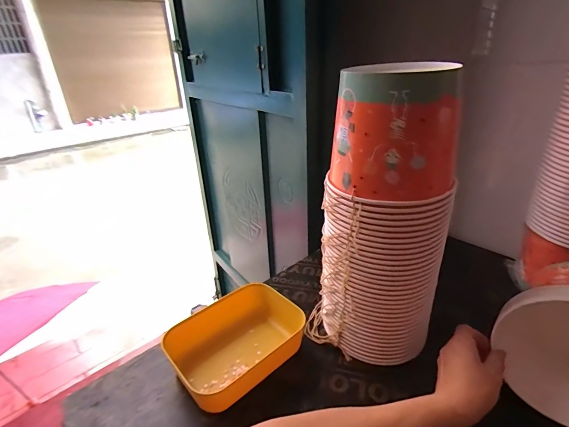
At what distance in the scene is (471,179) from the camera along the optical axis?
110.0 centimetres

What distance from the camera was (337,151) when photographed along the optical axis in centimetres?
40.3

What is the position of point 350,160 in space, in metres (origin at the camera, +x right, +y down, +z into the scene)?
(0.077, -0.061, 0.375)

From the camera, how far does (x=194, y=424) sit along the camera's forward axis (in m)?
0.419

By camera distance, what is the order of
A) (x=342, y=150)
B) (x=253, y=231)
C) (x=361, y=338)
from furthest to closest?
(x=253, y=231), (x=361, y=338), (x=342, y=150)

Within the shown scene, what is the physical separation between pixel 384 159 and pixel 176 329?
38.0cm

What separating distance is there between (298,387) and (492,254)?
1.695 feet

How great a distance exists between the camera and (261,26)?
694 mm

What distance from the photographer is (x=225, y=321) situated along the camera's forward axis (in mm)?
533

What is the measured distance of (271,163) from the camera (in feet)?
2.855

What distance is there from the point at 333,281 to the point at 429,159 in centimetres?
21.0

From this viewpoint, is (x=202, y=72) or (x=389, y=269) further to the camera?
(x=202, y=72)

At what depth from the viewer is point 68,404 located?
0.441m

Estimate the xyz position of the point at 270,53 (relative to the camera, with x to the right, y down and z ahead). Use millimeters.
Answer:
(-31, -349, 703)

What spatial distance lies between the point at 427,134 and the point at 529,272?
0.436 m

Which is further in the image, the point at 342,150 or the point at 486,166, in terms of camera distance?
the point at 486,166

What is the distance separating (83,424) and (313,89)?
646 millimetres

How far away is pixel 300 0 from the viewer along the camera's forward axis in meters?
0.582

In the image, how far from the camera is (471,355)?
1.253 ft

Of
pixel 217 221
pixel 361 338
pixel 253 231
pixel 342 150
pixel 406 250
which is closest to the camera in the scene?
pixel 342 150

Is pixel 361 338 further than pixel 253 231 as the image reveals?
No

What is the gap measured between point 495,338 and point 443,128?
0.283 m

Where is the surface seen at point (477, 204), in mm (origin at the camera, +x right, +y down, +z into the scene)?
(661, -30, 1108)
